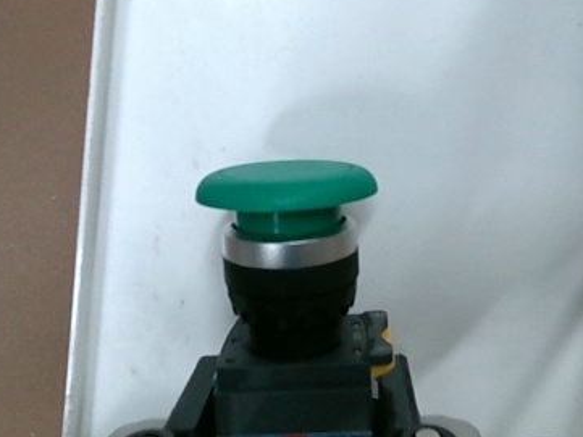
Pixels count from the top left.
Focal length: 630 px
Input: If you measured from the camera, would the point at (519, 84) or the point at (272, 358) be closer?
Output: The point at (272, 358)
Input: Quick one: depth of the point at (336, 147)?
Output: About 19.0cm
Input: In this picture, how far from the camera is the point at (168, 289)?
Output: About 20.6cm
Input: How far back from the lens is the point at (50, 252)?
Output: About 26.4cm
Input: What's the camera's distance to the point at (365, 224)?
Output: About 19.5cm
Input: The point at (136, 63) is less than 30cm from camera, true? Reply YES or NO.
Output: YES
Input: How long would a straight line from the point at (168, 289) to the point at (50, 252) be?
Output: About 8.3cm
